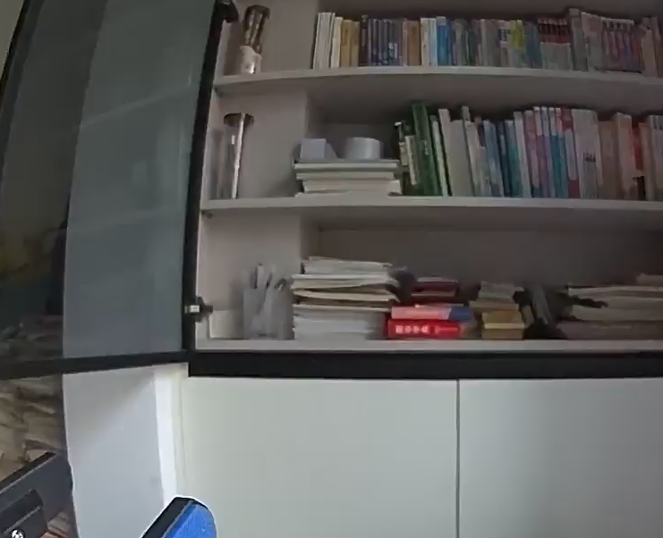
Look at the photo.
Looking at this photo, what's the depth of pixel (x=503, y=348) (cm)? It's 92.8 cm away.
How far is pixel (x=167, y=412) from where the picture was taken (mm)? Close to 988 mm.
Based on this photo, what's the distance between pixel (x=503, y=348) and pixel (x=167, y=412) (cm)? The distance is about 63.1 cm.
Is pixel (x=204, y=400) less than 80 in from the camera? Yep
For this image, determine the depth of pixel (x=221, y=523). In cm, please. About 97.8 cm.
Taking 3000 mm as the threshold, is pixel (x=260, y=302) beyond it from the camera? Nope
